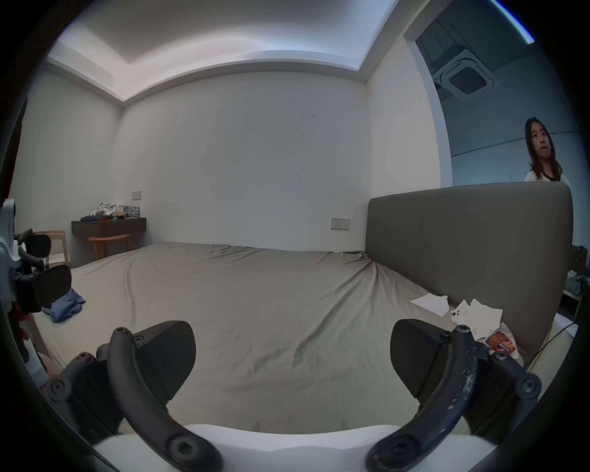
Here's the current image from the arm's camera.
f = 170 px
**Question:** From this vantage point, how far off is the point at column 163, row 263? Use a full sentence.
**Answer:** From the viewpoint of this photo, the point at column 163, row 263 is 87 centimeters away.

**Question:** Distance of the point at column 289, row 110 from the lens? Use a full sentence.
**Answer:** By my estimate, the point at column 289, row 110 is 136 centimeters from the camera.

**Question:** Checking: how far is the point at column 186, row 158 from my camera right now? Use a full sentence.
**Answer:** The camera's distance to the point at column 186, row 158 comes out to 137 centimeters.

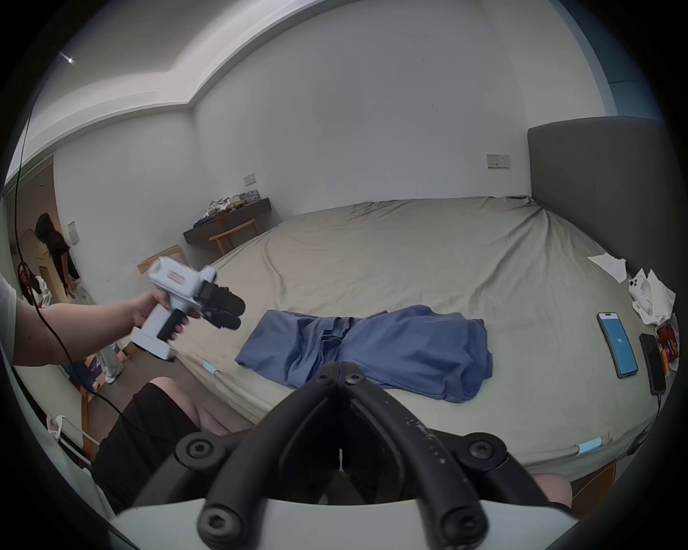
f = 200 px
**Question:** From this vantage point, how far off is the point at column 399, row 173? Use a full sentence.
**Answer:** From the viewpoint of this photo, the point at column 399, row 173 is 131 centimeters away.

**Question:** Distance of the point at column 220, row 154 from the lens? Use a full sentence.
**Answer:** By my estimate, the point at column 220, row 154 is 177 centimeters from the camera.

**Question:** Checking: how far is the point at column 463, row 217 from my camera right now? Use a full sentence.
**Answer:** The camera's distance to the point at column 463, row 217 comes out to 83 centimeters.

